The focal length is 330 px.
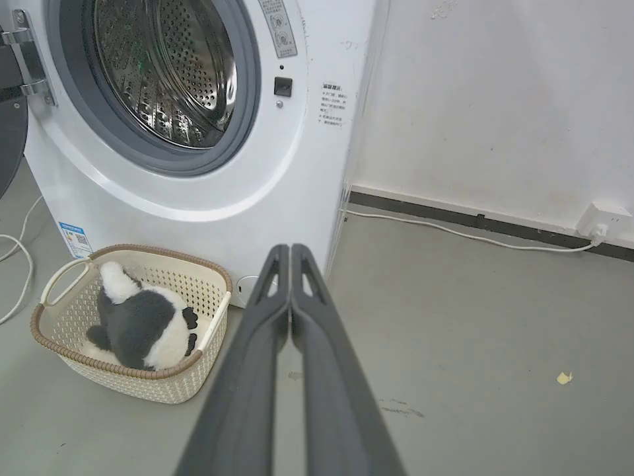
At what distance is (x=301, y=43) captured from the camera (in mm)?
366

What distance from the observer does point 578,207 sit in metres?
0.945

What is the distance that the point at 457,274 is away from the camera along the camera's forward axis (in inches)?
34.97

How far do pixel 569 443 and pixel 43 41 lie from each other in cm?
108.3

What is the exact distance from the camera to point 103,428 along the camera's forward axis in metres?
0.493

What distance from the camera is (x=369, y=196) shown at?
3.463 ft

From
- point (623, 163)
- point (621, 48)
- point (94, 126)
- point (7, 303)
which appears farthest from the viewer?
point (623, 163)

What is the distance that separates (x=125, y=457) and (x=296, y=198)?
0.483 m

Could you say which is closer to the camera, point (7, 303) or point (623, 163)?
point (7, 303)

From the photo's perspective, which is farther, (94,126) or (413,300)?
(413,300)

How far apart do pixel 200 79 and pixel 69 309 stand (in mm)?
599

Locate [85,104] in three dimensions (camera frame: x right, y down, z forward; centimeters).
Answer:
(-37.5, -21.7, 48.0)

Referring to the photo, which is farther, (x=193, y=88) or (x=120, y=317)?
(x=193, y=88)

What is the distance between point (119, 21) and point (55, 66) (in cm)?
14.7

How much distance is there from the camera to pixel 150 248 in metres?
0.612

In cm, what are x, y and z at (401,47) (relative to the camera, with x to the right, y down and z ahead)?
(20.3, -46.3, 79.9)

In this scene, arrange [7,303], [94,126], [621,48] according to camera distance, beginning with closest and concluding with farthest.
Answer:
[94,126], [7,303], [621,48]

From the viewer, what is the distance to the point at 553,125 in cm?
83.8

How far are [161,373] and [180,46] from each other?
69.2 centimetres

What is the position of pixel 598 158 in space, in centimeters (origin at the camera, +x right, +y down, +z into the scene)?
(70.7, -19.9, 86.2)

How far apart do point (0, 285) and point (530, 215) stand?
1403 millimetres

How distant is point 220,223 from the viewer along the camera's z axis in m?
0.541

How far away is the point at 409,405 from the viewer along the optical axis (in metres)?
0.607
